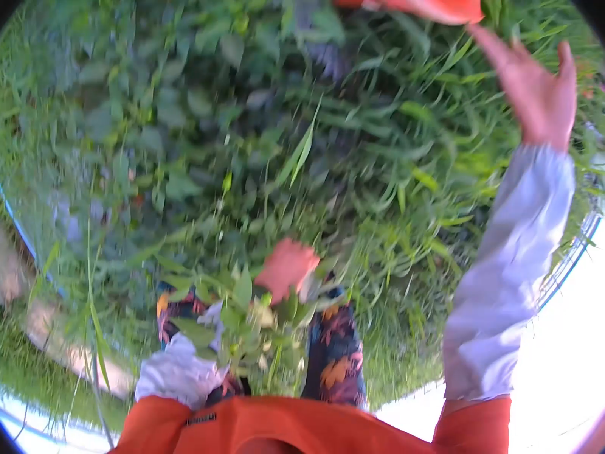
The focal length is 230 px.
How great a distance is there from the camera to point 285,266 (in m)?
0.39

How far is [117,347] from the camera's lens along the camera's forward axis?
747 millimetres

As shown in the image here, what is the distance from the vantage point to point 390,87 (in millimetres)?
501

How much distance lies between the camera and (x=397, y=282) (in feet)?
3.37

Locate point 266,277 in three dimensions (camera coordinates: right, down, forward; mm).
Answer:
(-59, 84, 377)

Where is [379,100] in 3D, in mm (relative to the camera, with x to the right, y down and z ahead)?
(167, -272, 429)

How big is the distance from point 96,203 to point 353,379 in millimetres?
692

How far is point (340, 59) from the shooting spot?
0.50 meters

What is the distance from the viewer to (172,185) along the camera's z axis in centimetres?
31.9

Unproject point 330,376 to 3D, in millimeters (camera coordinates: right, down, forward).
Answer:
(69, 357, 471)

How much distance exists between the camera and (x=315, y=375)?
19.16 inches

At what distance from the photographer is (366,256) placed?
62.5 cm

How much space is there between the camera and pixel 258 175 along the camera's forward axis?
1.552 ft

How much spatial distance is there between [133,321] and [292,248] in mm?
604
